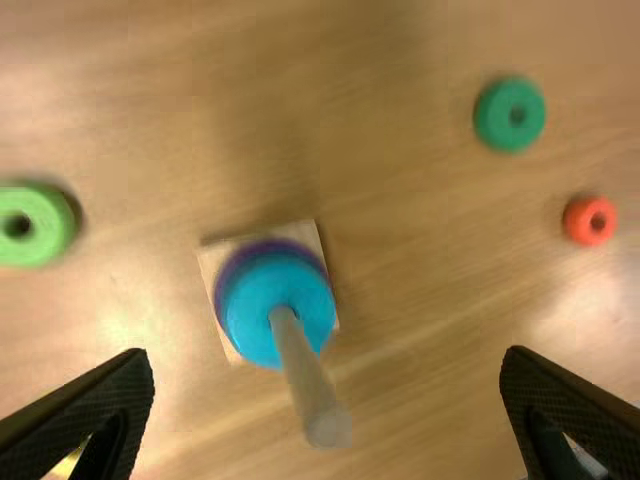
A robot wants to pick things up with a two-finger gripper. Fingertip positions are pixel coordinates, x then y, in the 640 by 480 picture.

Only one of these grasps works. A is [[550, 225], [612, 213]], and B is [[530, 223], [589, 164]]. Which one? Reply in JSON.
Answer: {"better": "A", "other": "misses"}

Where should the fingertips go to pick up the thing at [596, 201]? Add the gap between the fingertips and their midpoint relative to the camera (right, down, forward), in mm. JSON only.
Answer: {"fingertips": [[576, 256], [588, 186]], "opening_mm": 62, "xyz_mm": [231, -15, 345]}

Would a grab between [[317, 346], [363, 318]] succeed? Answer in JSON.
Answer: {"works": false, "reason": "finger_hits_object"}

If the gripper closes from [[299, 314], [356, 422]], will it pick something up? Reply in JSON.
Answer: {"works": true}

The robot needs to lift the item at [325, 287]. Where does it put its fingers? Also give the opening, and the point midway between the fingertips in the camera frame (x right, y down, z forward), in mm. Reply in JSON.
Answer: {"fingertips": [[257, 397], [350, 352]], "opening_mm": 36, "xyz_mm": [-7, 49, 139]}

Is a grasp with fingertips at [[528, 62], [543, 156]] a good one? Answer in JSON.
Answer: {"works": false, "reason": "slips"}

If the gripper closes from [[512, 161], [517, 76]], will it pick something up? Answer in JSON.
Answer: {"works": true}

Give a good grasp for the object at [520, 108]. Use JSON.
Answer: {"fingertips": [[496, 69], [511, 164]]}

